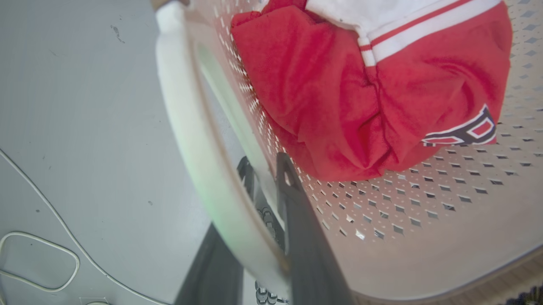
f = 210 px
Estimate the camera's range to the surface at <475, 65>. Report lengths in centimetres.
14.3cm.
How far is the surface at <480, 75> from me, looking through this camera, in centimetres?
14.3cm.
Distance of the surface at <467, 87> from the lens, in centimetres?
14.7cm.
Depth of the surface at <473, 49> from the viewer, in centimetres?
14.1cm.
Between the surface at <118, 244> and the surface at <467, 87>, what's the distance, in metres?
0.699m.
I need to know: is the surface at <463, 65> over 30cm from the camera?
No.
